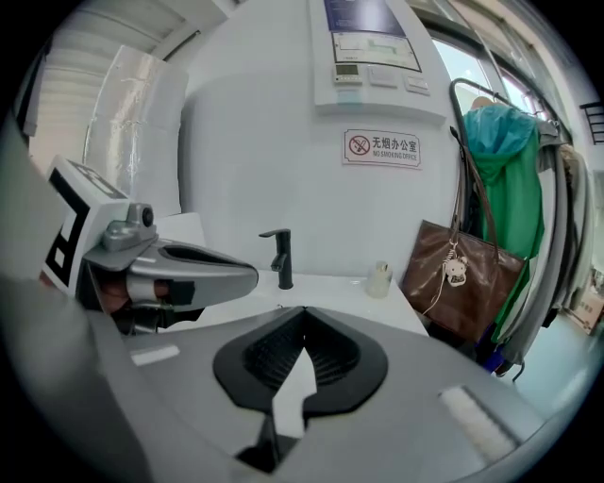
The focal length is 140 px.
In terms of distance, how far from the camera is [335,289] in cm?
39.6

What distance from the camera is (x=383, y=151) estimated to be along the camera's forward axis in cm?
35.2

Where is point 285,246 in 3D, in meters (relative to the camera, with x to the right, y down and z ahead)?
(-0.048, 0.021, 0.374)

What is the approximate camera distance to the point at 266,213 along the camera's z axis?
469 mm

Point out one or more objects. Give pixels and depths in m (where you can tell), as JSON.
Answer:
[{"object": "bottle", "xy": [378, 279], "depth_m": 0.340}, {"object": "faucet", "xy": [280, 258], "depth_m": 0.336}, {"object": "bag", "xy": [462, 279]}]

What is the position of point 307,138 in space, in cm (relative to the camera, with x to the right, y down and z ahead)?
(1.1, -31.2, 38.8)

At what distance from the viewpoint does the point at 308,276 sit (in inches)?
18.00

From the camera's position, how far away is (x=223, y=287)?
0.100 m

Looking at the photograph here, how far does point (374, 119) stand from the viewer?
1.084ft

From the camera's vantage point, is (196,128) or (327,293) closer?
(327,293)

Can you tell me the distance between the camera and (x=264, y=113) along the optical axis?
0.385m

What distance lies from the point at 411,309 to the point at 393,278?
0.477 ft

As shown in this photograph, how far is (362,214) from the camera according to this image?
1.346 ft

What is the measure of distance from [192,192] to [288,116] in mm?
494

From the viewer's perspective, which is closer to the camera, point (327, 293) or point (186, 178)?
point (327, 293)

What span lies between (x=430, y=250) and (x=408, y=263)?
9.2 centimetres

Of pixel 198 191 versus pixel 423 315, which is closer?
pixel 423 315
